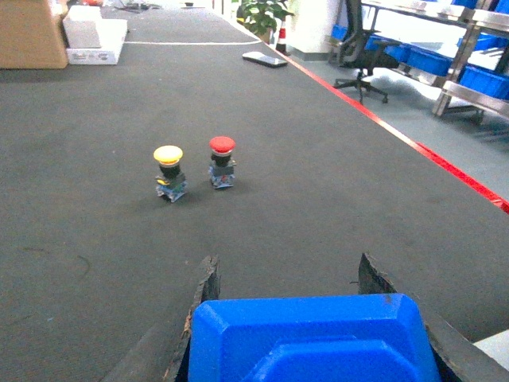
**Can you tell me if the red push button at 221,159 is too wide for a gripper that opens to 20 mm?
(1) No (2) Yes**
2

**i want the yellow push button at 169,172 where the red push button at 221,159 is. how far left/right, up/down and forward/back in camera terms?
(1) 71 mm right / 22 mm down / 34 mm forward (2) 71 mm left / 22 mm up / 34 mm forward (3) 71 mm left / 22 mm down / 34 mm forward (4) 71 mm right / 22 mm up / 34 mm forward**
4

